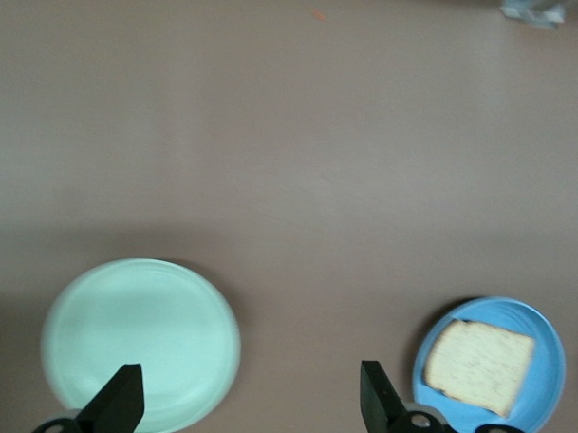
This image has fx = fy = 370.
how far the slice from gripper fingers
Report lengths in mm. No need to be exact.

393 millimetres

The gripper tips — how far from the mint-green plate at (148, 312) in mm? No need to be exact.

285 millimetres

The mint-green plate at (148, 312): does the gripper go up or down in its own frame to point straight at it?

down

